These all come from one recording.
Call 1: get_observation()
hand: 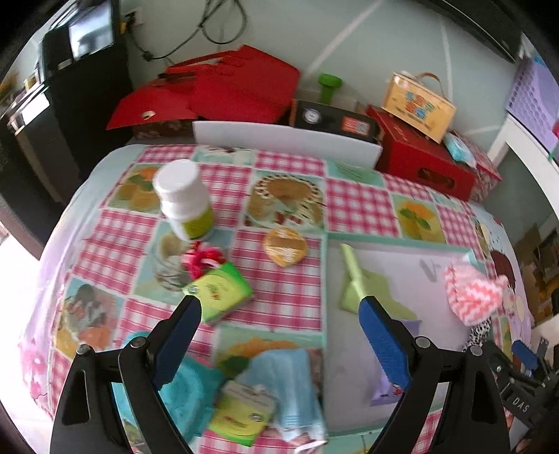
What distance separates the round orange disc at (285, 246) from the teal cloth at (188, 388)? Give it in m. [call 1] 0.186 m
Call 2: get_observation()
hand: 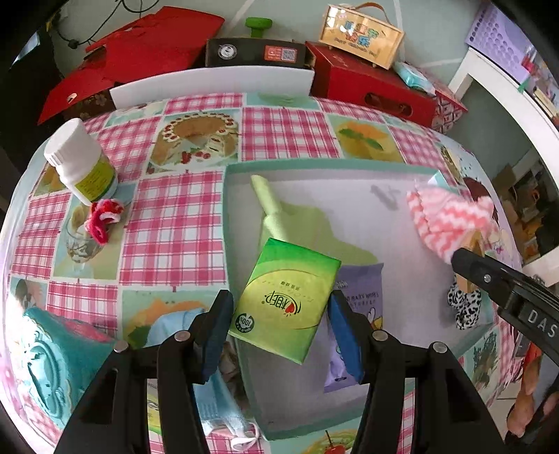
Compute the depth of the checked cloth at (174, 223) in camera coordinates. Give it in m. 0.188 m
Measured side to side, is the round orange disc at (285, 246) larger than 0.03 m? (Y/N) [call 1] Y
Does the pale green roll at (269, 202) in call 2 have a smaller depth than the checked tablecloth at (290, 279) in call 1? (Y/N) Y
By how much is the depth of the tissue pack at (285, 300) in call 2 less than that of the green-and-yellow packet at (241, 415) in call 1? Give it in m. 0.020 m
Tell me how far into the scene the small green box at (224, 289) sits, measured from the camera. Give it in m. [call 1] 0.213 m
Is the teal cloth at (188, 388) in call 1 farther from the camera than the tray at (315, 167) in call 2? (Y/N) N
